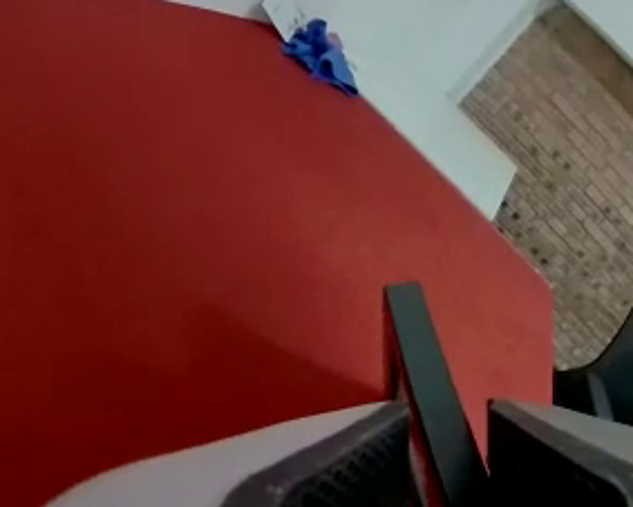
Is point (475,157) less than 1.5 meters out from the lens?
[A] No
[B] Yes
B
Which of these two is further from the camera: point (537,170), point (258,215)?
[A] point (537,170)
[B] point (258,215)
A
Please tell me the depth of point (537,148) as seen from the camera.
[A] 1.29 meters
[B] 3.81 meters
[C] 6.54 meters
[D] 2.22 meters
A
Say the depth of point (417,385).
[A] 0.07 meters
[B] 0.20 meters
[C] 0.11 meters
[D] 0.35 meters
C
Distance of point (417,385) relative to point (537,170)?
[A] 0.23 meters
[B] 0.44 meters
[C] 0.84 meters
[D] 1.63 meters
D
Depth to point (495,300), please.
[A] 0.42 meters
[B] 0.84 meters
A
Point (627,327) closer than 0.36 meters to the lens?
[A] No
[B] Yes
A
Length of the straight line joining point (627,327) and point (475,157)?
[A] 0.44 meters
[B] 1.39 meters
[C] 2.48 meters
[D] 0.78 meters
D
